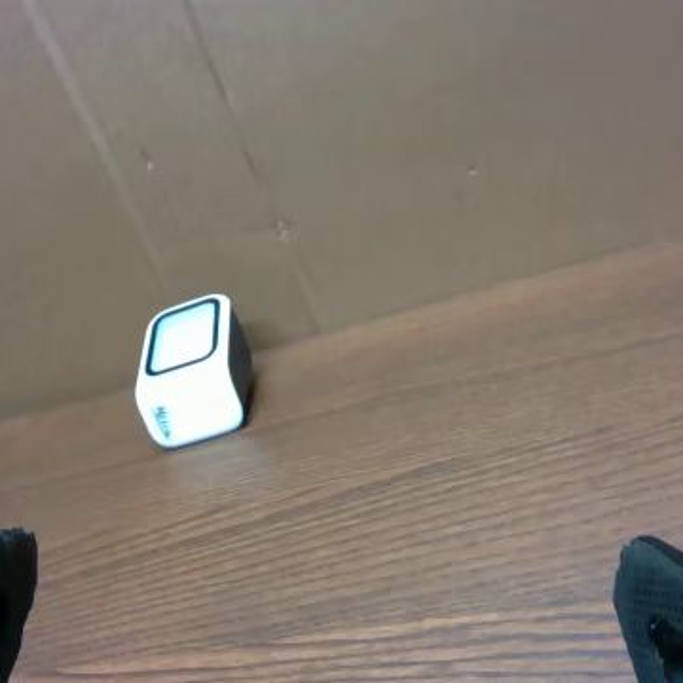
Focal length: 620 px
[request] How much does the wrist need to advance for the fingertips to be even with the boxy white scanner?
(a) 797 mm (b) 391 mm
[reply] b
[request] Is the boxy white scanner sitting left or right of the fingertips?
(a) left (b) right
[reply] a
